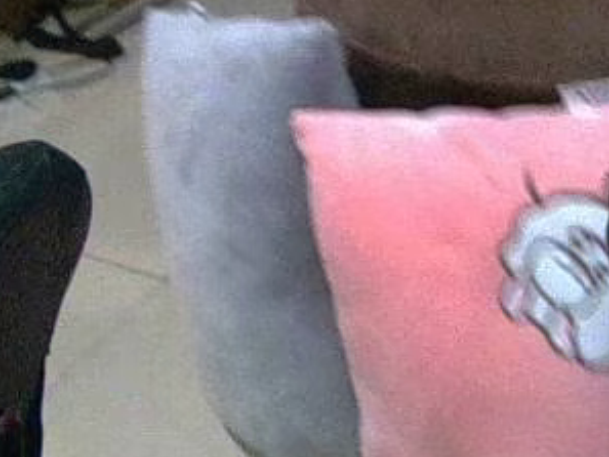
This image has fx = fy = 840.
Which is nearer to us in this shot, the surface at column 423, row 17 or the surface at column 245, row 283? the surface at column 423, row 17
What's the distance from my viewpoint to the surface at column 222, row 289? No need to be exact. 26 inches
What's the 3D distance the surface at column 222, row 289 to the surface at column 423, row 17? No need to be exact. 10 inches
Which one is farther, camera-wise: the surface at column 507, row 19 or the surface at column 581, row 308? the surface at column 507, row 19
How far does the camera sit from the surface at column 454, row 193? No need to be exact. 18 inches
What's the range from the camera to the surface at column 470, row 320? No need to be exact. 18 inches
